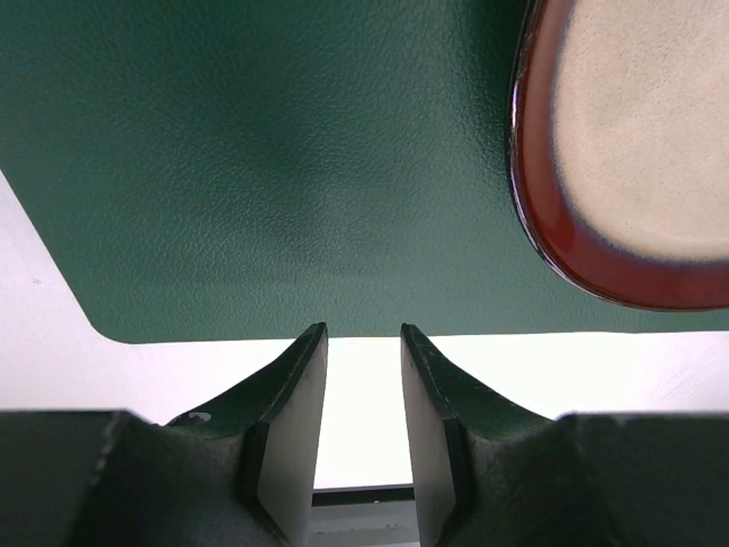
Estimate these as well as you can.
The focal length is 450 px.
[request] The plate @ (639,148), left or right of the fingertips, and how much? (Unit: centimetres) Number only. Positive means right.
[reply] 8.0
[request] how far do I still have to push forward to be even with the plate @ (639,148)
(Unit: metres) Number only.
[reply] 0.028
